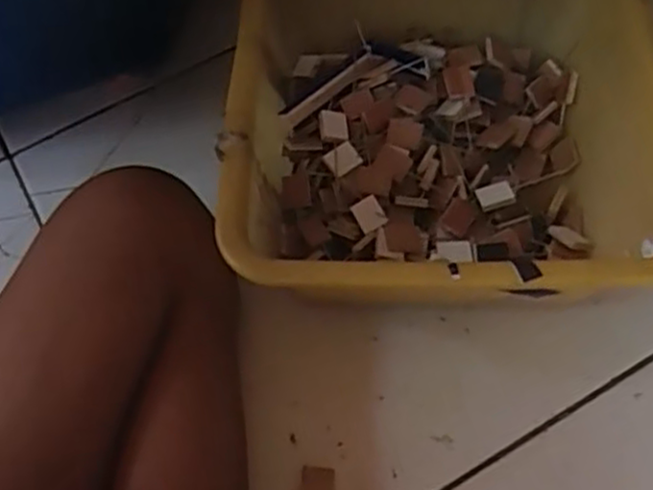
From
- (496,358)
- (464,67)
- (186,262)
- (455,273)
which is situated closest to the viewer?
(455,273)

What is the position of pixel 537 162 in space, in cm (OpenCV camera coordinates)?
(15.5, -6.1, 55.3)

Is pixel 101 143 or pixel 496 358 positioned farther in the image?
pixel 101 143

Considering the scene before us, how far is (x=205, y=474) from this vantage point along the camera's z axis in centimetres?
40.5

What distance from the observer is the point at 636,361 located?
1.640 feet

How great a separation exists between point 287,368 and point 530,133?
248 mm

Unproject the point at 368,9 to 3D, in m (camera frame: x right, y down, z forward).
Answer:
(0.031, -0.177, 0.554)

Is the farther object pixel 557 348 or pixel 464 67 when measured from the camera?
pixel 464 67

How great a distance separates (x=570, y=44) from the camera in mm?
563

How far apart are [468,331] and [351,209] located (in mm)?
114

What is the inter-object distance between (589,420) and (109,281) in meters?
0.312

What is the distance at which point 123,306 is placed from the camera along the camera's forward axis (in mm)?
442

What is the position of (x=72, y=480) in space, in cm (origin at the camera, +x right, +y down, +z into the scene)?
(-14.1, 13.1, 41.0)

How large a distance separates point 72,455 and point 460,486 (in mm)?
233

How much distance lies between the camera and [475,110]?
54.9cm

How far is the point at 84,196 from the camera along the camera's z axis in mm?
461

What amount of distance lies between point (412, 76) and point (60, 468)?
0.353 meters

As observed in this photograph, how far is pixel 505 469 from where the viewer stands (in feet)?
1.543

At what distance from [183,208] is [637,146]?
28.0 cm

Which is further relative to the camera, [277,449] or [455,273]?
[277,449]

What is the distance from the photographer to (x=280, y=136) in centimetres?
52.8

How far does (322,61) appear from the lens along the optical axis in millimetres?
566

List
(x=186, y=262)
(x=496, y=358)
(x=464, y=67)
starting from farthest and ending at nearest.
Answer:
1. (x=464, y=67)
2. (x=496, y=358)
3. (x=186, y=262)
